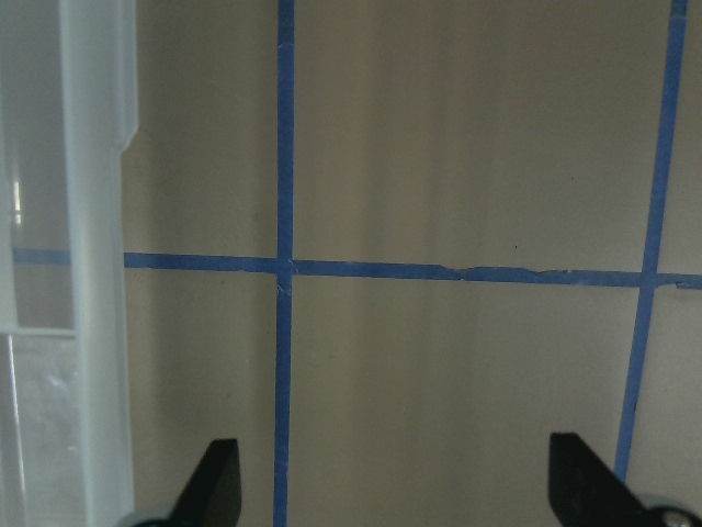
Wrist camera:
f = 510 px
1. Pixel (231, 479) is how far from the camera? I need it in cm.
About 13.8 cm.
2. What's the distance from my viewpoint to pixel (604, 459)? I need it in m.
About 0.361 m.
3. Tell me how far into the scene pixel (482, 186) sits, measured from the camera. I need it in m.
About 0.324 m.
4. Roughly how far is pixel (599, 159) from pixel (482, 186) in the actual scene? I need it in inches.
About 3.0 in.
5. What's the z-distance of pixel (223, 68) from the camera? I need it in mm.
About 311 mm.
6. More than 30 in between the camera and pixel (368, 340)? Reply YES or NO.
NO.
